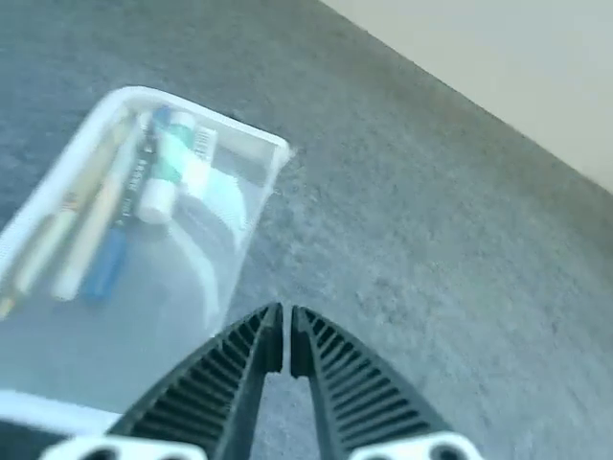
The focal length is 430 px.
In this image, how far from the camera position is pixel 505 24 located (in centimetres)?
45.3

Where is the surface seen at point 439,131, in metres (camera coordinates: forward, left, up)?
(0.416, -0.116, 0.095)

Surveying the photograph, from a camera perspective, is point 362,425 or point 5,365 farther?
point 5,365

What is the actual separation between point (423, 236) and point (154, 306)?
0.666ft

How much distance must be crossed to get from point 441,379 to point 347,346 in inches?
7.83

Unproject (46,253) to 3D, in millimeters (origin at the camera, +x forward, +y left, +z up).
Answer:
(231, 145, -12)

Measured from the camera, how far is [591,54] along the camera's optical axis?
444mm

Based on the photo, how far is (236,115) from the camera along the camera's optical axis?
13.04 inches

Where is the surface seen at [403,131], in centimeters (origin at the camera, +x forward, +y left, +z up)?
(39.6, -7.8, 9.1)

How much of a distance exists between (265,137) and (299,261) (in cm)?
10.6

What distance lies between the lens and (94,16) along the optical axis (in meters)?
0.33

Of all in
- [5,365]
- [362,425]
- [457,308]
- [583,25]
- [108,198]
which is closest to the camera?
[362,425]

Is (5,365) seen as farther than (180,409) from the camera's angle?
Yes

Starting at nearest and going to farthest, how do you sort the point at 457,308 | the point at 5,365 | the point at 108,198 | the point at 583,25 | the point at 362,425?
1. the point at 362,425
2. the point at 5,365
3. the point at 108,198
4. the point at 457,308
5. the point at 583,25

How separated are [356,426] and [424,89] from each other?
16.42 inches

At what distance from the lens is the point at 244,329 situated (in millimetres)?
117

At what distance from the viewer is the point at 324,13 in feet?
1.47

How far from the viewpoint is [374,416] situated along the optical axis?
0.277ft

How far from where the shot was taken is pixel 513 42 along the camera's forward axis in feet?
1.52

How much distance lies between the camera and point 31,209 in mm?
240

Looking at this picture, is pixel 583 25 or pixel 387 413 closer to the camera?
pixel 387 413

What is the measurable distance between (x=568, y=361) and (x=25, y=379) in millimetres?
350
